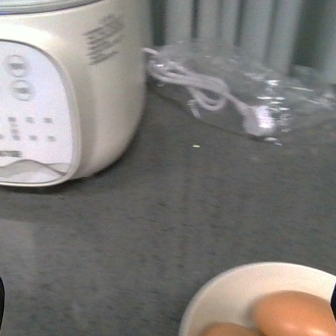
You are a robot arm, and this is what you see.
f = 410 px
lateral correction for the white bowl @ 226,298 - right by 5.0 cm
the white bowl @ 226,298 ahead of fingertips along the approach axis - 9.9 cm
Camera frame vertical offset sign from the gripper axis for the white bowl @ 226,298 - down
